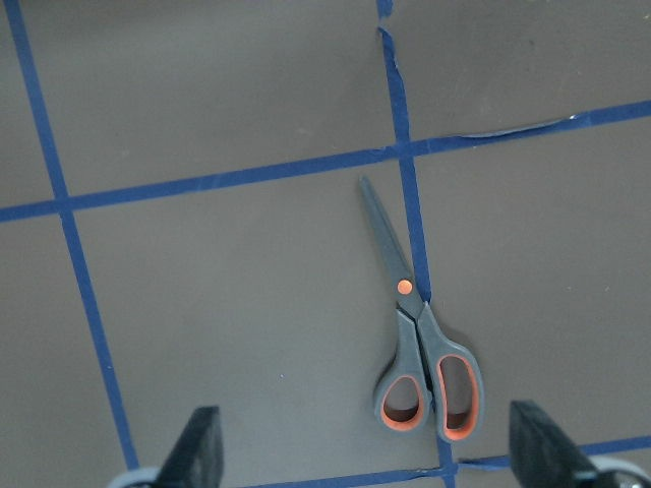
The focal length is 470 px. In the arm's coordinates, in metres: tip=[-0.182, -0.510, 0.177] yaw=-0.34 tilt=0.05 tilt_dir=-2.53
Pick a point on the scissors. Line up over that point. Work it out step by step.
Scissors: pixel (430, 365)
Spot straight below the gripper: (354, 292)
Error right in the picture ≈ 0.052 m
Error up in the picture ≈ -0.051 m
Picture right, in the arm's axes = (cos(yaw), sin(yaw)) = (cos(-0.34), sin(-0.34)) = (0.943, -0.333)
Picture up, in the arm's axes = (-sin(yaw), cos(yaw)) = (0.333, 0.943)
Move = error right × picture right + error up × picture up = 0.052 × (0.943, -0.333) + (-0.051) × (0.333, 0.943) = (0.032, -0.065) m
Goal = tip + move = (-0.182, -0.510) + (0.032, -0.065) = (-0.150, -0.575) m
Distance to move = √(0.032² + (-0.065)²) = 0.072 m
Already lined up (within 0.02 m)? 0.072 ≥ 0.02, so no
